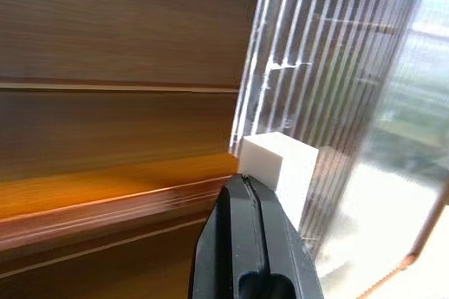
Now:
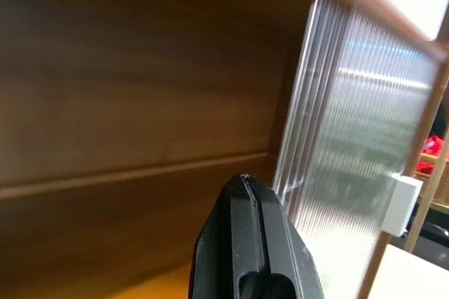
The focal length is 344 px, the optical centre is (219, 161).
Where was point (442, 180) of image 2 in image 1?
out of view
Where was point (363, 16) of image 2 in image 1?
out of view
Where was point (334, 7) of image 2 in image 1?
out of view
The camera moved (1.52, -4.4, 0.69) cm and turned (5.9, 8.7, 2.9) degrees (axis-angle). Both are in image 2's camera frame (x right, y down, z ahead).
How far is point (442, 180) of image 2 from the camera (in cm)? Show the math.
Match in image 1: out of view, so can't triangulate
Estimated depth ≈ 111.4 cm
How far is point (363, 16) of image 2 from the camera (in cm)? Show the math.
Match in image 1: out of view, so can't triangulate
Estimated depth ≈ 15.8 cm
